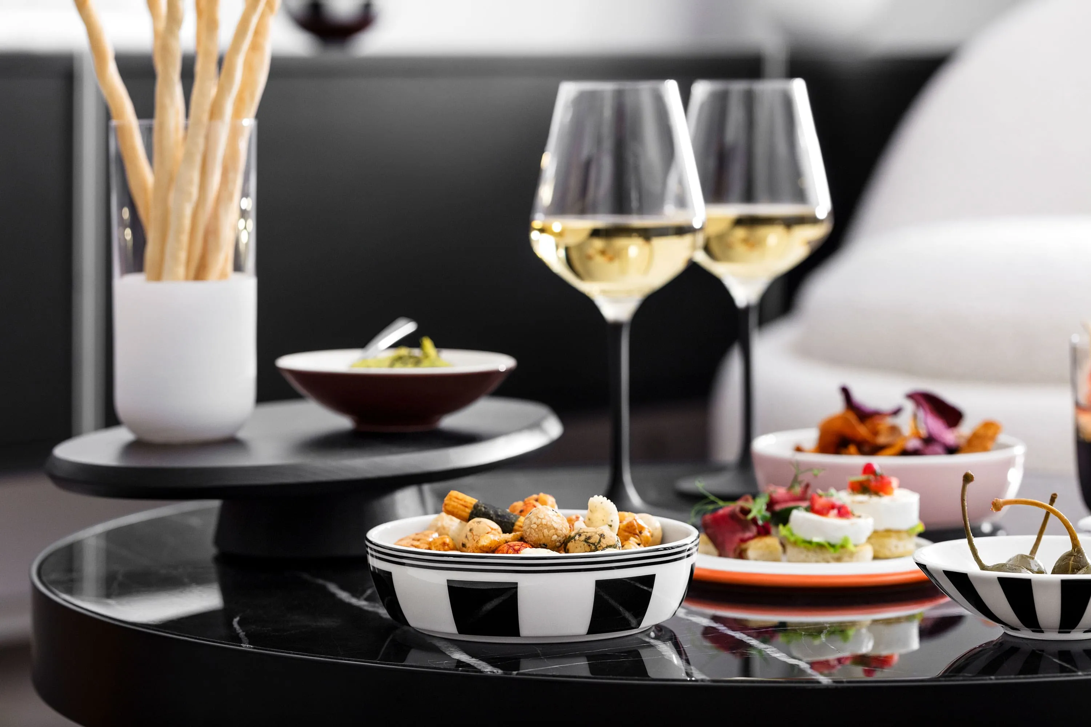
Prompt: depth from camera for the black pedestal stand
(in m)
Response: Around 1.16 m.

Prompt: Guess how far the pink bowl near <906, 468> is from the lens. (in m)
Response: Around 1.23 m.

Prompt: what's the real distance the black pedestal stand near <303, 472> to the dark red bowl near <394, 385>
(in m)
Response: Around 0.10 m.

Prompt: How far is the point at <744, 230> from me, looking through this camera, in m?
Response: Around 1.43 m.

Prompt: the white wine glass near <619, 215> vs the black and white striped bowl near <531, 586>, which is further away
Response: The white wine glass.

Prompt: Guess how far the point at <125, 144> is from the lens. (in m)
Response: Around 1.25 m.

